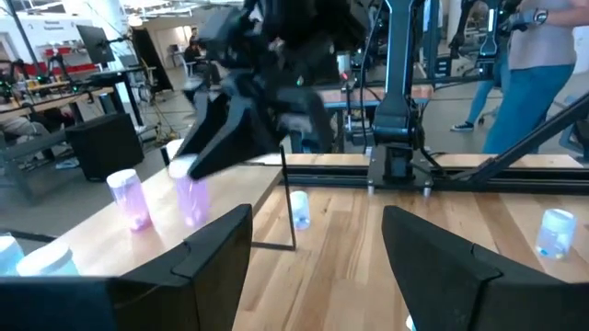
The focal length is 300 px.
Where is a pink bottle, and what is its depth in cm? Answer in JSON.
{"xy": [123, 182], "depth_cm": 29.7}
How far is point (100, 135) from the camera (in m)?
2.95
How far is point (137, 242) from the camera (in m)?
0.30
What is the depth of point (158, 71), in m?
4.53
